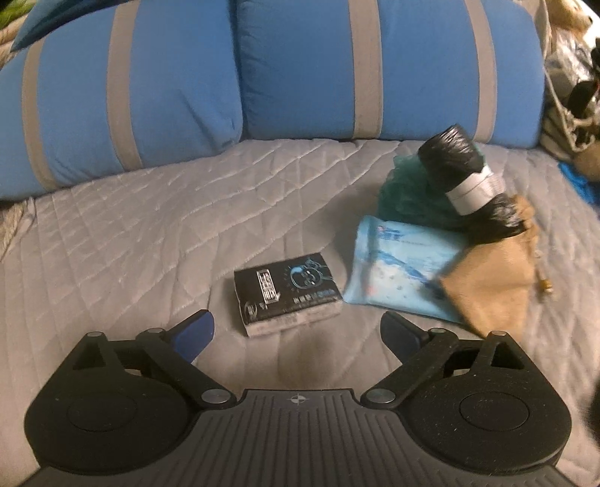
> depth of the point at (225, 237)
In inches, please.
Somewhere near 10.2 inches.
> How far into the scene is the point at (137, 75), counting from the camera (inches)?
Approximately 11.8 inches.
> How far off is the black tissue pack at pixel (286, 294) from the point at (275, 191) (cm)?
Roughly 16.1 centimeters in a straight line.
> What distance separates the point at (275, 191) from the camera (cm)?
Approximately 31.3 centimeters.
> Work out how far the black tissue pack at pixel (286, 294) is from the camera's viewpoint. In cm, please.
I'd say 18.5 centimeters.
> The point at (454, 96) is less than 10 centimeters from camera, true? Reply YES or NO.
NO
